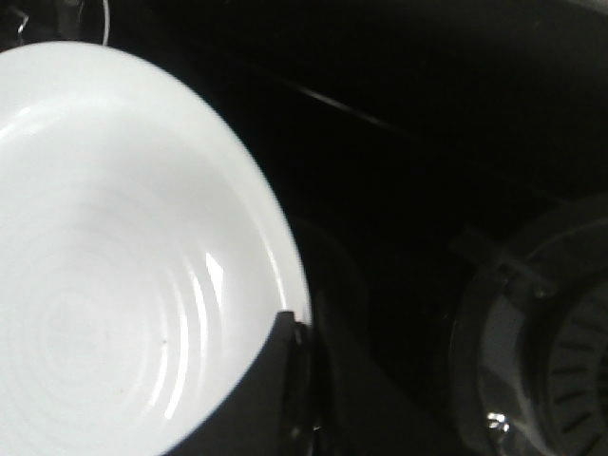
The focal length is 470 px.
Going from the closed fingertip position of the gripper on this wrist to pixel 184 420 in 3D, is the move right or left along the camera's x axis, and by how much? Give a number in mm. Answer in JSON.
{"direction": "left", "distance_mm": 36}

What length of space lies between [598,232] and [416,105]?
0.108 metres

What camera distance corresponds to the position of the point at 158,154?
137 mm

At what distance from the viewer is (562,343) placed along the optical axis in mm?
192

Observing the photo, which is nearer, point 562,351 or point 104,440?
point 104,440

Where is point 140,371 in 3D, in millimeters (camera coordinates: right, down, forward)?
(-47, 45, 137)

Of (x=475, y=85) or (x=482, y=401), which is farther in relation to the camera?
(x=475, y=85)

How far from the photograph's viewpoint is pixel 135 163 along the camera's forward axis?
139mm

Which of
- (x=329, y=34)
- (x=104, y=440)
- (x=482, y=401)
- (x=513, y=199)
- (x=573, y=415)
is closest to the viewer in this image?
(x=104, y=440)

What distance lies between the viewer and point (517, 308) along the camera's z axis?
217 millimetres

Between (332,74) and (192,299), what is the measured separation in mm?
177

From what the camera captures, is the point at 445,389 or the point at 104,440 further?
the point at 445,389

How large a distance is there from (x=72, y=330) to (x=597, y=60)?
0.894 ft

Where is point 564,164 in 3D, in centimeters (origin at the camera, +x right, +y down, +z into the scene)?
(13.3, -2.6, 23.8)

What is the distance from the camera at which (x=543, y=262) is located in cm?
21.7

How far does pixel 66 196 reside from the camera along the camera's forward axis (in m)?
0.143

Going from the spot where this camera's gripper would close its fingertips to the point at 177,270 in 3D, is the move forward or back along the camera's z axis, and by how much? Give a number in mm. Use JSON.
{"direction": "forward", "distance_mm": 21}

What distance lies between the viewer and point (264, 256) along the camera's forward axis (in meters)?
0.125

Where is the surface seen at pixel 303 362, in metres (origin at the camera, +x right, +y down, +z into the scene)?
(0.000, 0.028, 0.091)

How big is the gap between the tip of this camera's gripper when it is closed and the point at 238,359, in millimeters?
25

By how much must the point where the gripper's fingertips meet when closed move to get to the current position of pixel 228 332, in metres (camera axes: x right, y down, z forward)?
(-0.023, 0.001, 0.015)

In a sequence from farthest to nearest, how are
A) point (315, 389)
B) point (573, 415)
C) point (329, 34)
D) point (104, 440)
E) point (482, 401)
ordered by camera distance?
point (329, 34) > point (482, 401) > point (573, 415) > point (104, 440) > point (315, 389)

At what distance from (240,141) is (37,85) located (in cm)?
13.8

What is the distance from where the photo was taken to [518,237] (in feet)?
0.732

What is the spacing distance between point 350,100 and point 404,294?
4.39 inches

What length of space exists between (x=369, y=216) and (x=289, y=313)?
14.6 centimetres

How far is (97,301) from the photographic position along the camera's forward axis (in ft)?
0.457
